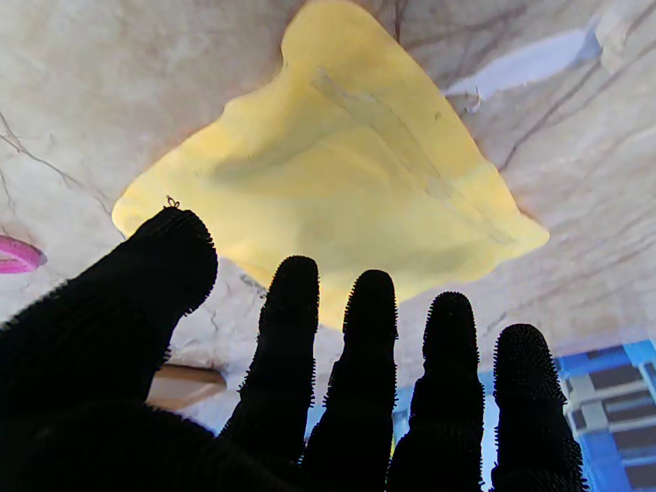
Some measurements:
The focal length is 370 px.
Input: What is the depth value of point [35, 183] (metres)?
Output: 0.153 metres
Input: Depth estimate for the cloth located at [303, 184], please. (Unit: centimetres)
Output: 15.4 centimetres
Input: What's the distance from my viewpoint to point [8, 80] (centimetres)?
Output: 11.5 centimetres
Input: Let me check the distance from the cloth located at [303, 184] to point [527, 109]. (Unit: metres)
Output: 0.085 metres
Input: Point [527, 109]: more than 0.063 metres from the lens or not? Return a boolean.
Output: true
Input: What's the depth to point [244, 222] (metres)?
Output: 0.176 metres
